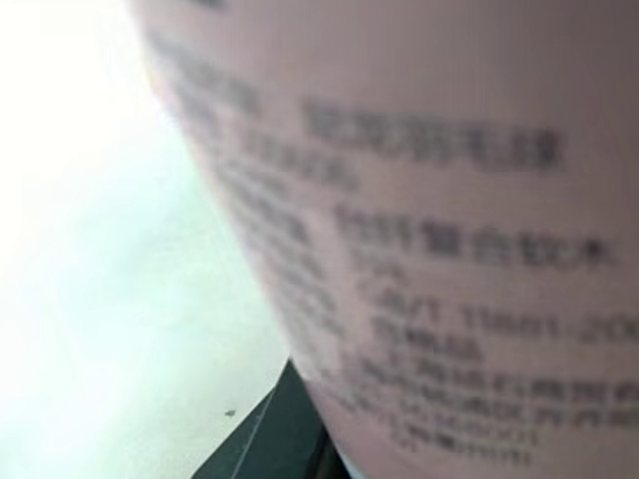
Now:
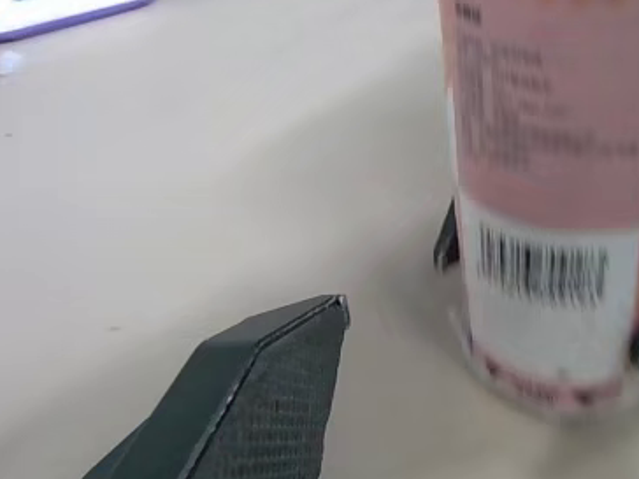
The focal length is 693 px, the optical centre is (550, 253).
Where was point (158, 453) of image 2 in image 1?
on the gripper
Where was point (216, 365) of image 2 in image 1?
on the gripper
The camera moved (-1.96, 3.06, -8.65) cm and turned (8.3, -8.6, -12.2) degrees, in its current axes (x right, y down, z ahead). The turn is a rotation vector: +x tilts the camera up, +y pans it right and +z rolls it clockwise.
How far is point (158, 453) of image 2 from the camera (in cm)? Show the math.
Same point in image 1: it moves with the camera, so can't triangulate
Estimated depth ≈ 6.3 cm
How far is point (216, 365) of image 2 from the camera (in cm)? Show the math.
Same point in image 1: it moves with the camera, so can't triangulate
Estimated depth ≈ 7.4 cm
